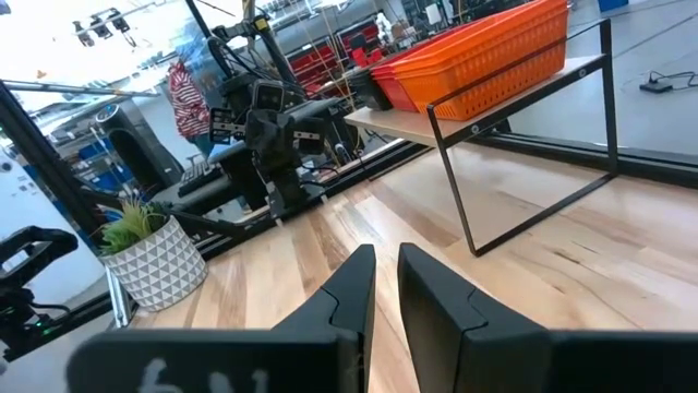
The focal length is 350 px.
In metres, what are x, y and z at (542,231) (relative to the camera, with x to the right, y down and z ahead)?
(0.206, 0.036, 0.385)

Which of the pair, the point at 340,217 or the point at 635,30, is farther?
the point at 635,30

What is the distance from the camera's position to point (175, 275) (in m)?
0.613

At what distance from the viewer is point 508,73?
13.14 inches

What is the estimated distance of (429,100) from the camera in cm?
38.0

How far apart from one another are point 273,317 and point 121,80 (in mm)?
4088

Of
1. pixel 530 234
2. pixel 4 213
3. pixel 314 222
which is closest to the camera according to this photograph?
pixel 530 234

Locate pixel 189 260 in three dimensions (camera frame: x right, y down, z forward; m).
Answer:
(-0.296, 0.111, 0.640)

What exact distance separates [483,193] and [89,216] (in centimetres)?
69.5

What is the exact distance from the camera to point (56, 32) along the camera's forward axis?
3262 mm

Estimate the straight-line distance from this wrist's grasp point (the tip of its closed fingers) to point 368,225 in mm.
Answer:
466

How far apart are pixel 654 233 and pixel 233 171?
3.297ft

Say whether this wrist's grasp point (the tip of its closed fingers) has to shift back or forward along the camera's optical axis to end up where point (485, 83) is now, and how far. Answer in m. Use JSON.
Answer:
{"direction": "forward", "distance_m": 0.221}

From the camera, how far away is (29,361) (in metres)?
0.648

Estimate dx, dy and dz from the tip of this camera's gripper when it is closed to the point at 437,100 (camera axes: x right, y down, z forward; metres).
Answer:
(0.066, -0.106, 0.210)

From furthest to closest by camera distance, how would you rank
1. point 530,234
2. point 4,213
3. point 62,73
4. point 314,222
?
point 62,73 → point 4,213 → point 314,222 → point 530,234

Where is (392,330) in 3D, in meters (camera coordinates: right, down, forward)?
(0.038, 0.128, 0.346)

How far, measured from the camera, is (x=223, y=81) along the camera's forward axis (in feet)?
1.998

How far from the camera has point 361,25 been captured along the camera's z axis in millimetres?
4094

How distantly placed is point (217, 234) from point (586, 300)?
681mm

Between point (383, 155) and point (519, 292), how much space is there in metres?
0.536

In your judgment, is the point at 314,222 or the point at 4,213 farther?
the point at 4,213

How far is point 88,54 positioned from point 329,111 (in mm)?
4003

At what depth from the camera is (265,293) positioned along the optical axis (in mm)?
512

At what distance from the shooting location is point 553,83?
34.4 cm

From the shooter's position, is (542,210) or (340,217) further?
(340,217)

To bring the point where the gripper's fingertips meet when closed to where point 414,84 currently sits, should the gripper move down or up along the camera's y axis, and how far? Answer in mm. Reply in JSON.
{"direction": "up", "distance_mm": 142}
